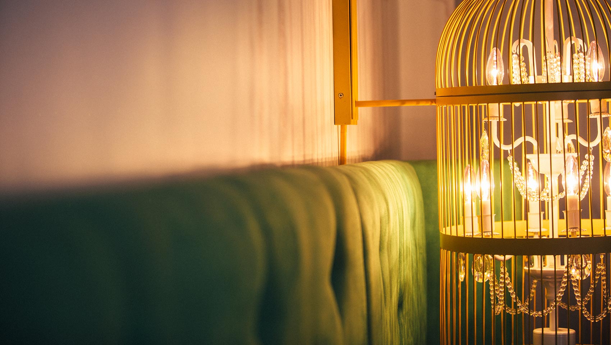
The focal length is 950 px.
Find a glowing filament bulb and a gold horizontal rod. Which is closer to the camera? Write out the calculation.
Glowing filament bulb: at (595, 62), depth ≈ 205.6 cm
Gold horizontal rod: at (395, 102), depth ≈ 235.0 cm
Depths: 205.6 < 235.0
Answer: glowing filament bulb
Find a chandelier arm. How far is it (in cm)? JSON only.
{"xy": [514, 143], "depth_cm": 218.2}
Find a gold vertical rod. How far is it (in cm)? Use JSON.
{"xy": [343, 144], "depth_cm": 234.7}
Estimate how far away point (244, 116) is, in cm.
177.3
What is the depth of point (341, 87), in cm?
236.5
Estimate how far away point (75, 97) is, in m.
1.33
